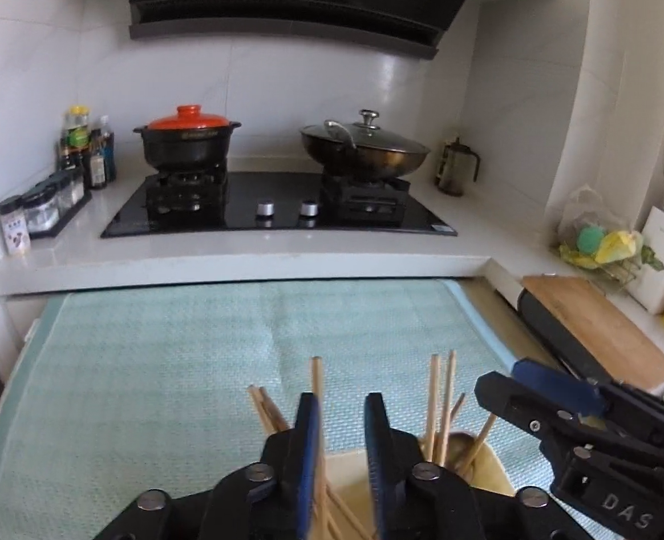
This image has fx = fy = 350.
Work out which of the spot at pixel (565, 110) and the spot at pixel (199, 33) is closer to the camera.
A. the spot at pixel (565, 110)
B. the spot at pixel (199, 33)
A
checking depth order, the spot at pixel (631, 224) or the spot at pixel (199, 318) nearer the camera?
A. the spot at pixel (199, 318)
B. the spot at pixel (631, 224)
A
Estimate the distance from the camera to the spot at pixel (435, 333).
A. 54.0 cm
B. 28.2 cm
A
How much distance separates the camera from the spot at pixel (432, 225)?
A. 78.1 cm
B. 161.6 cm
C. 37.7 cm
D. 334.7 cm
A
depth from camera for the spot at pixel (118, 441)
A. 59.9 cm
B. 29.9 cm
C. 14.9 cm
B
